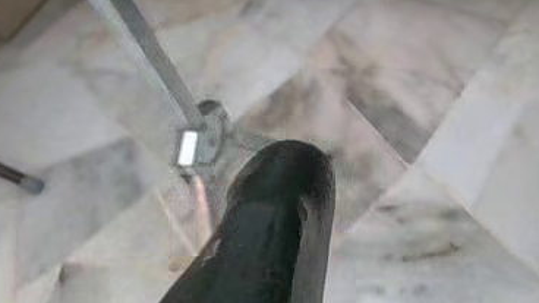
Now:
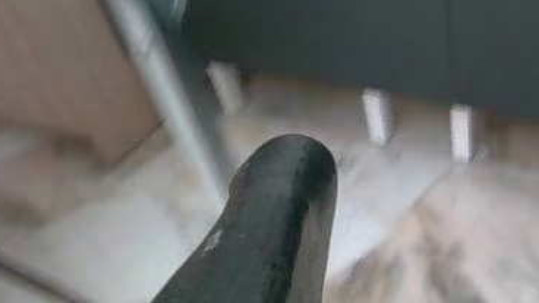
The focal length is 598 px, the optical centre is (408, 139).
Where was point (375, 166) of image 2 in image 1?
[285, 2]
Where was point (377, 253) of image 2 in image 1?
[293, 82]
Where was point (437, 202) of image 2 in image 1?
[350, 28]
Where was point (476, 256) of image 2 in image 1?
[391, 71]
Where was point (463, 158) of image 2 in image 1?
out of view
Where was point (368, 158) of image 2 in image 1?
out of view
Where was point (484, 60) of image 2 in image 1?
out of view
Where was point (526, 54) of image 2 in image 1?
out of view
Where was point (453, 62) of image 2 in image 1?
out of view
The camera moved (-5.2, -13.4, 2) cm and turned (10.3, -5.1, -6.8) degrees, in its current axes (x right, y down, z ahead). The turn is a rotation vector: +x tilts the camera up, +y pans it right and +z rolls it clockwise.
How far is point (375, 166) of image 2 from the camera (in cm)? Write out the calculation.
Match in image 1: (285, 2)
Lens distortion: small
With the camera's turn undone = (285, 2) rotated by (-10.3, 5.1, 6.8) degrees = (352, 103)
Disparity in y = 103 - 166 = -63 px
Pixels from centre = 103 - 139 = -36 px
Depth = (focal length × move down - pixels from centre × move ahead) / disparity = (598 × (-13.4) - (-36) × 2) / (-63) = (-8013.2 - (-72)) / (-63) = -7941.2 / (-63) = 126.1 cm
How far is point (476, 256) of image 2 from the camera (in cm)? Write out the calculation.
Match in image 1: (391, 71)
Lens distortion: small
With the camera's turn undone = (391, 71) rotated by (-10.3, 5.1, 6.8) degrees = (446, 180)
Disparity in y = 180 - 256 = -76 px
Pixels from centre = 180 - 139 = 41 px
Depth = (focal length × move down - pixels from centre × move ahead) / disparity = (598 × (-13.4) - 41 × 2) / (-76) = (-8013.2 - 82) / (-76) = -8095.2 / (-76) = 106.5 cm
